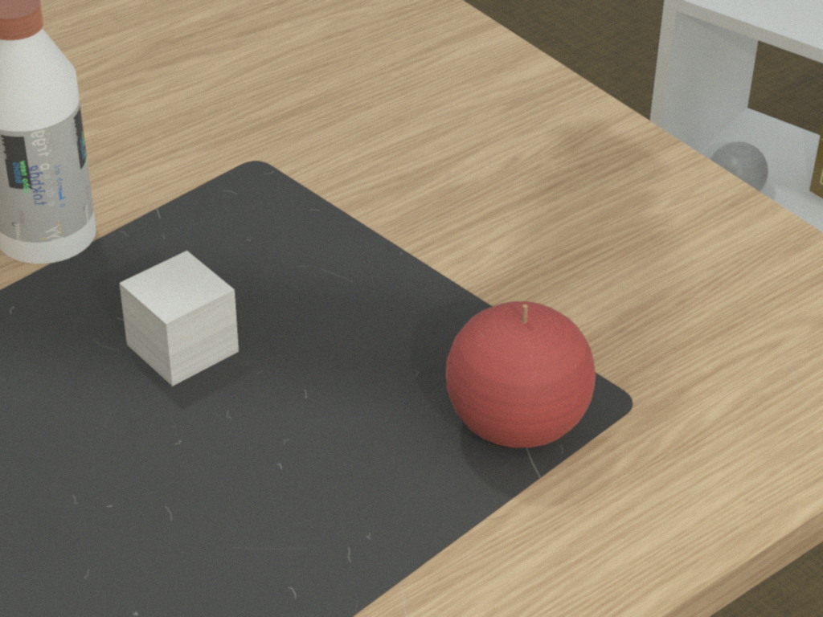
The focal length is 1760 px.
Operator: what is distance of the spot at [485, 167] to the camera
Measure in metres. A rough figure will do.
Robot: 1.07 metres
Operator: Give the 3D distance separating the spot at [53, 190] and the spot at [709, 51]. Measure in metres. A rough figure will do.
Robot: 1.34 metres
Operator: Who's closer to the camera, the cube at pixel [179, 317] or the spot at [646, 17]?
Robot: the cube at pixel [179, 317]
